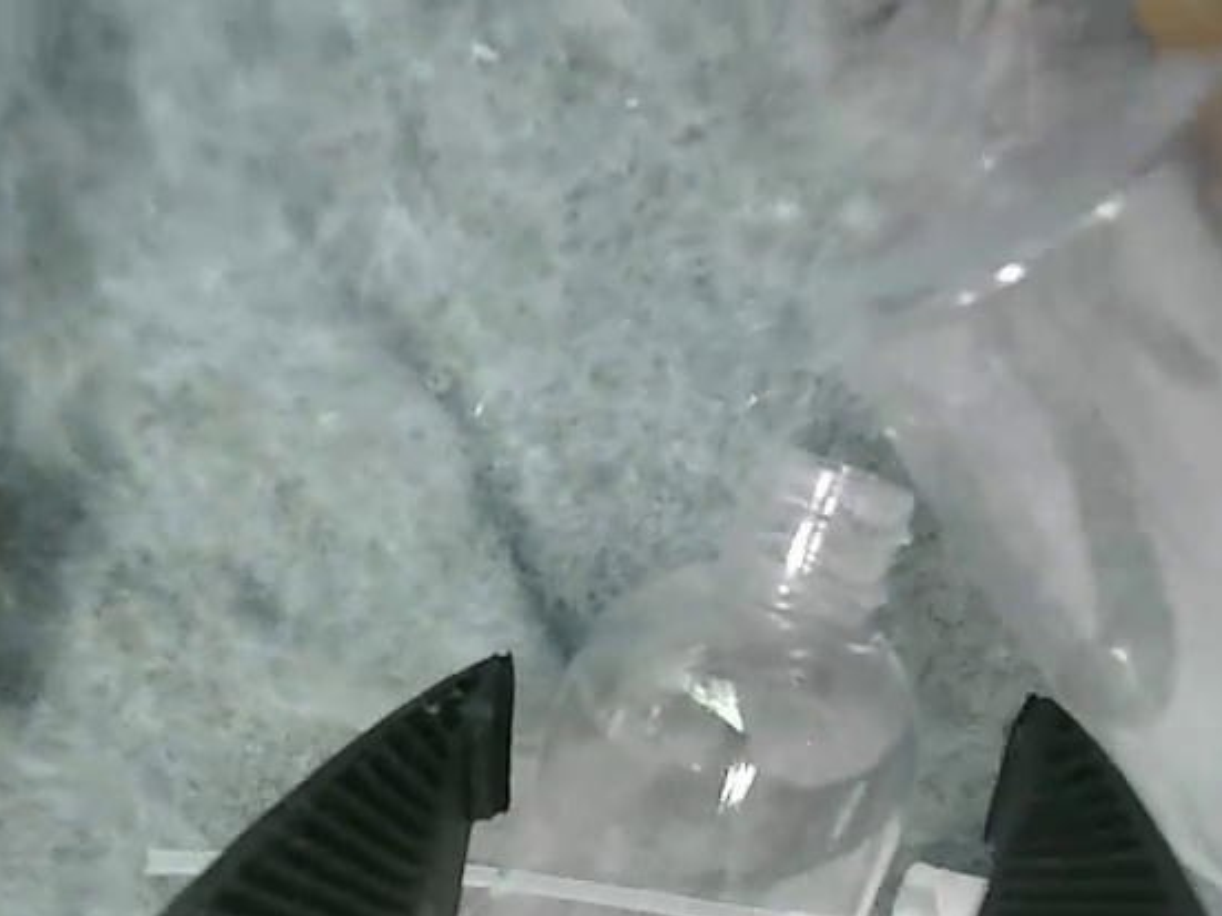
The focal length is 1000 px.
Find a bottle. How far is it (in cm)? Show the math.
Pixel: (730, 752)
Opposite edges: (550, 728), (889, 854)
Apparent span = sqrt((889 - 550)^2 + (854 - 728)^2) = 362 px
Physical span: about 5.4 cm
Distance from the camera = focal length * physical span / apparent span = 1000 * 5.4 / 362 = 14.9 cm
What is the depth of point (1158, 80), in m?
0.120
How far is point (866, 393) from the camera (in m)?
0.130
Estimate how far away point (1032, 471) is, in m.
0.133
